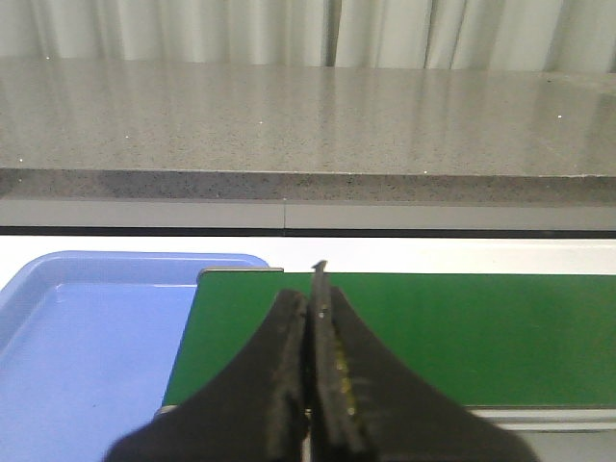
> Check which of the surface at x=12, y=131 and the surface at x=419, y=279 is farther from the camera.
The surface at x=12, y=131 is further.
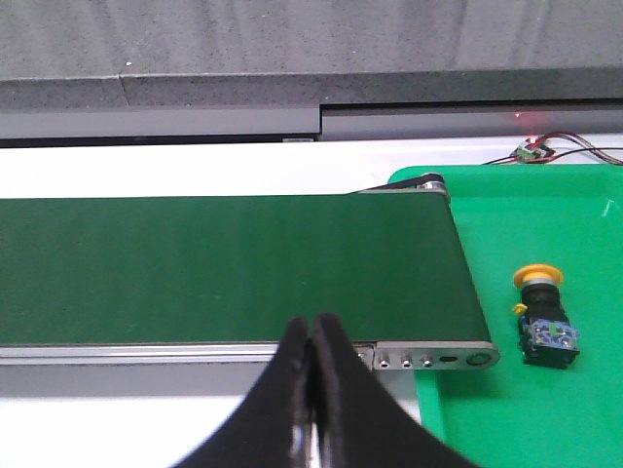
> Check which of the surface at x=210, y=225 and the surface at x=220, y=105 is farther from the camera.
The surface at x=220, y=105 is further.
